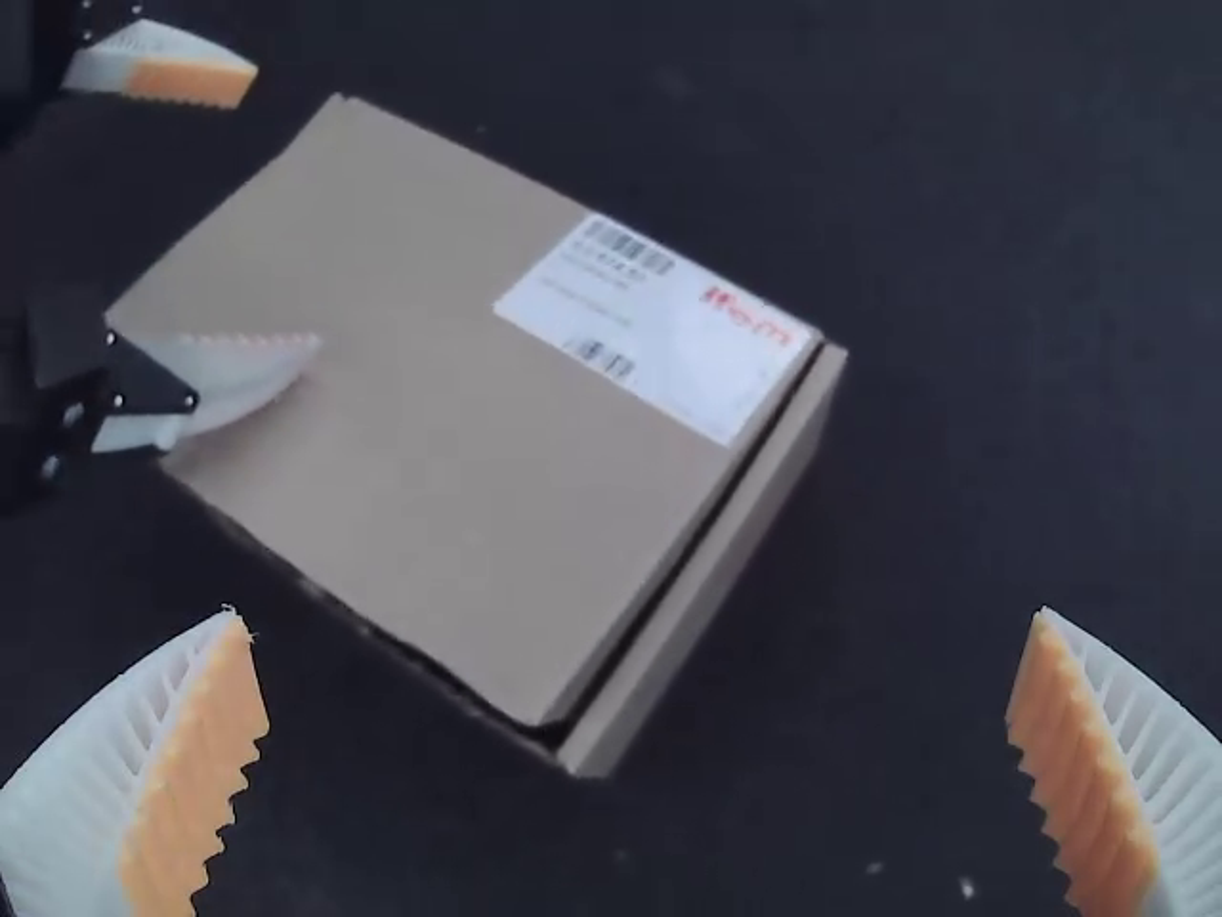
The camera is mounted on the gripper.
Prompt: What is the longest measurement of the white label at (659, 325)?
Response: ~70 millimetres

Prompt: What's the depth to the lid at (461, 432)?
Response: ~260 millimetres

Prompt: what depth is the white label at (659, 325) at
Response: ~266 millimetres

